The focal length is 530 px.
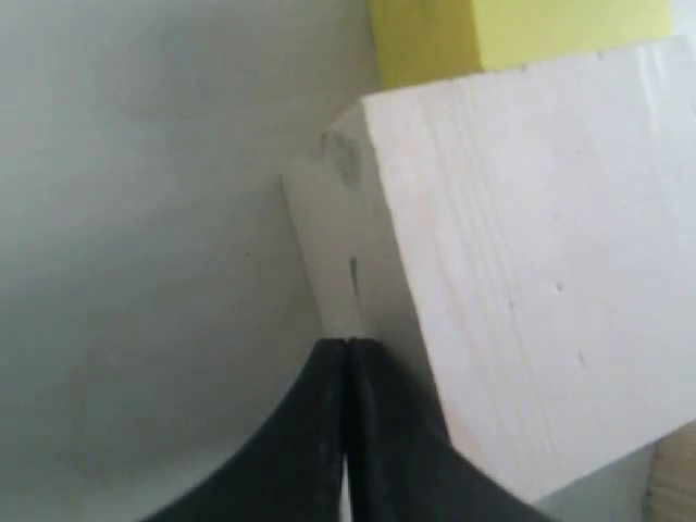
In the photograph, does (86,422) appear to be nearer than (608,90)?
No

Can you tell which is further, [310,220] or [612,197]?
[310,220]

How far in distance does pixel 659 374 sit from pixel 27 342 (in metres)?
0.153

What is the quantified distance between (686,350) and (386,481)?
0.265 ft

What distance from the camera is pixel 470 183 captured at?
3.93 inches

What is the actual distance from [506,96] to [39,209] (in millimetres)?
124

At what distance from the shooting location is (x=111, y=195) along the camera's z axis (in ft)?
0.504

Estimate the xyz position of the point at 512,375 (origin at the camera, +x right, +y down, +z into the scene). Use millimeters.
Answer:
(31, 26, 100)

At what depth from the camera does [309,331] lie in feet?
0.553

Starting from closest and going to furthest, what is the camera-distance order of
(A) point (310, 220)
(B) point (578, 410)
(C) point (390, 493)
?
(C) point (390, 493) → (B) point (578, 410) → (A) point (310, 220)

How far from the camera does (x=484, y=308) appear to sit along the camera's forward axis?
9.9 cm

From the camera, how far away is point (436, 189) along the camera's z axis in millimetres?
98

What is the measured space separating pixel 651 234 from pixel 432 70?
68 millimetres

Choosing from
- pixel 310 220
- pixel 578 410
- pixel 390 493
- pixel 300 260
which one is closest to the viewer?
pixel 390 493

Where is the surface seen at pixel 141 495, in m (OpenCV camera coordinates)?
(-0.057, 0.072, 0.151)

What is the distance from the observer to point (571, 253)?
105mm

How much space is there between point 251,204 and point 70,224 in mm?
50

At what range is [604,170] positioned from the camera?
10.9 centimetres

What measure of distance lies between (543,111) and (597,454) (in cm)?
6.7

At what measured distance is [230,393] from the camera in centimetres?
16.0

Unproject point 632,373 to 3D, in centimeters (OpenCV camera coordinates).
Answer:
(5.7, 2.7, 10.8)

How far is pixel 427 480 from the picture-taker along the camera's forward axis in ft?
0.221

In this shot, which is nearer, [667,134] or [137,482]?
[667,134]
